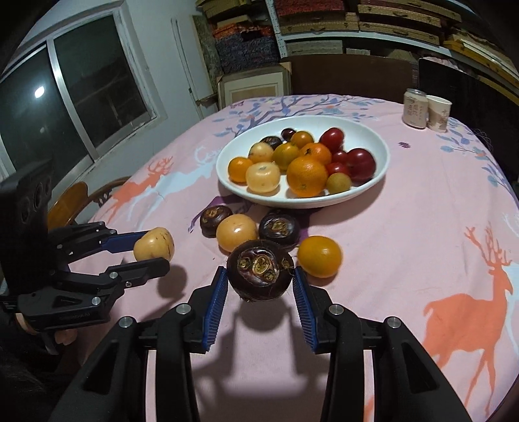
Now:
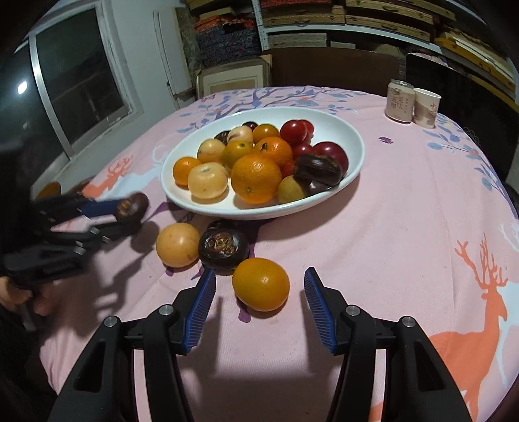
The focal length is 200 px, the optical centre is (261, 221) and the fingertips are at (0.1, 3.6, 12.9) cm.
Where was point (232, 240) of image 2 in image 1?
[287, 224]
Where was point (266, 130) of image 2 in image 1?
[303, 136]
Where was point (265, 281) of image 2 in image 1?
[325, 252]
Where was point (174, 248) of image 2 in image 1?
[234, 233]
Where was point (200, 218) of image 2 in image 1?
[259, 208]
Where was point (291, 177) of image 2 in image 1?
[336, 174]
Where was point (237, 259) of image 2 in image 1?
[291, 240]
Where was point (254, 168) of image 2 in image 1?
[307, 168]
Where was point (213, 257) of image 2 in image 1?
[271, 236]
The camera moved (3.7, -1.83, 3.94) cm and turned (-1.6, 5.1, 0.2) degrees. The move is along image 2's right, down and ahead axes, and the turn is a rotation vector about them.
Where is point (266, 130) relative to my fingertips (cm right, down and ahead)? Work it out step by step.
Same point in image 1: (303, 136)
Lens distortion: too large to triangulate
Estimated depth ≈ 24.0 cm
Right of the camera ≈ 0.7 cm
Down from the camera ≈ -11.8 cm
Offset = (right, down, depth) - fingertips = (0.7, -11.8, 24.0) - (0.1, 3.6, 12.9) = (0.6, -15.4, 11.1) cm
Is that point where the fingertips would close? no
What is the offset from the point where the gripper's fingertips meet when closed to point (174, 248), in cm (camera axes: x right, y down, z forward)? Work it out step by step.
Same point in image 1: (234, 233)
Lens distortion: too large to triangulate
Estimated depth ≈ 15.8 cm
Right of the camera ≈ -7.4 cm
Down from the camera ≈ 2.3 cm
Offset = (right, down, depth) - fingertips = (-7.4, 2.3, 15.8) - (0.1, 3.6, 12.9) = (-7.5, -1.3, 2.9) cm
Is that point where the fingertips would close? no
